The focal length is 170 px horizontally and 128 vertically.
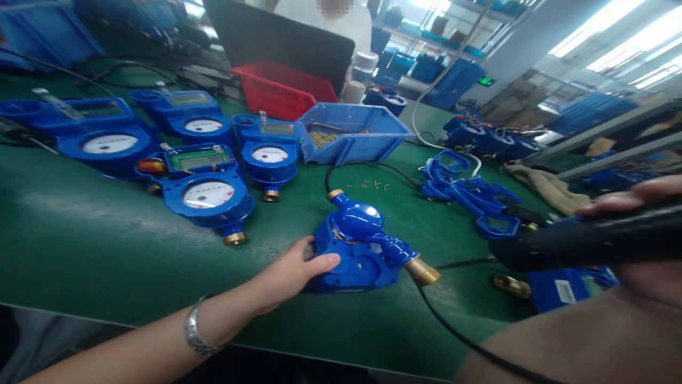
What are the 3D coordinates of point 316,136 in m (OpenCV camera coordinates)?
(-0.045, -0.199, 0.449)

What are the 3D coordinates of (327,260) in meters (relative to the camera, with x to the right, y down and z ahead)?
(-0.007, 0.097, 0.181)

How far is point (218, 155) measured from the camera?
9.49 inches

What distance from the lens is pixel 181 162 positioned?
0.22m

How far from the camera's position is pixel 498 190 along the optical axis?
1.613 feet

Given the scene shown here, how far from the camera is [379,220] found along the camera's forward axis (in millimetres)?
245

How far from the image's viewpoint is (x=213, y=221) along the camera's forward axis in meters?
0.24

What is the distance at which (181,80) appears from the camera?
1.586 ft

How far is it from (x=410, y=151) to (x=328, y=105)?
13.46 inches

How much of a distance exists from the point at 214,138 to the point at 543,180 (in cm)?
95.9

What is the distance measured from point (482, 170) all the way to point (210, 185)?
85.4cm

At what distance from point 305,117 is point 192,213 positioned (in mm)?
359

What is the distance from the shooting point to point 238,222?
0.26 m

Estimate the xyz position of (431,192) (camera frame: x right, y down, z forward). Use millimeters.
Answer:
(234, 1, 402)

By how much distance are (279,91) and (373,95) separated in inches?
13.53

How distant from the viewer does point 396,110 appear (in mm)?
580

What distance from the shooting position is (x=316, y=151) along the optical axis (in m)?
0.36
